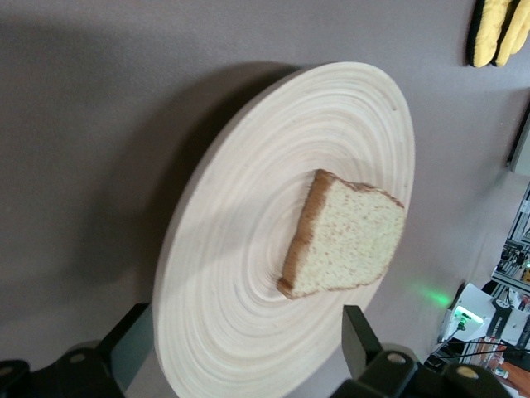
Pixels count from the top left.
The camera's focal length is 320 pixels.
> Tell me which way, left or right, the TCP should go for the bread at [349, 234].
right
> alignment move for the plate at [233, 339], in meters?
0.018 to the left, 0.060 down
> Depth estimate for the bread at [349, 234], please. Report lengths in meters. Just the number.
0.308
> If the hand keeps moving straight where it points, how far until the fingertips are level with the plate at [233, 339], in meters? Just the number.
0.096
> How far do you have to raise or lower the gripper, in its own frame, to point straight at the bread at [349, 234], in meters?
0.019 up
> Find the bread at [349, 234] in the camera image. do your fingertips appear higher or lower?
lower
